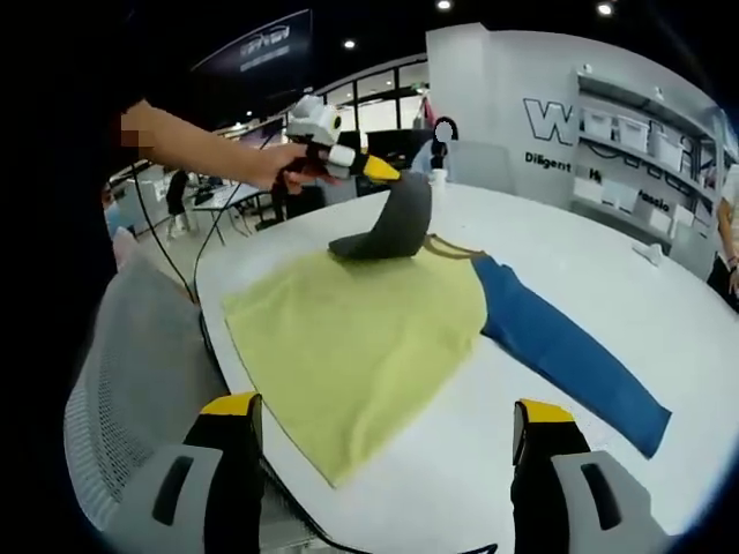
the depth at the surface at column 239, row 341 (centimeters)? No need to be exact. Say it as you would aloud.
twenty-nine centimetres
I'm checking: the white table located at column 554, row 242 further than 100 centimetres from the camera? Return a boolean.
false
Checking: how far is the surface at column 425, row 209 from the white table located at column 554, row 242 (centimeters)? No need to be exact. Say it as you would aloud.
forty-one centimetres
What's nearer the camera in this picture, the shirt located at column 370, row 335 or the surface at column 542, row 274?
the shirt located at column 370, row 335
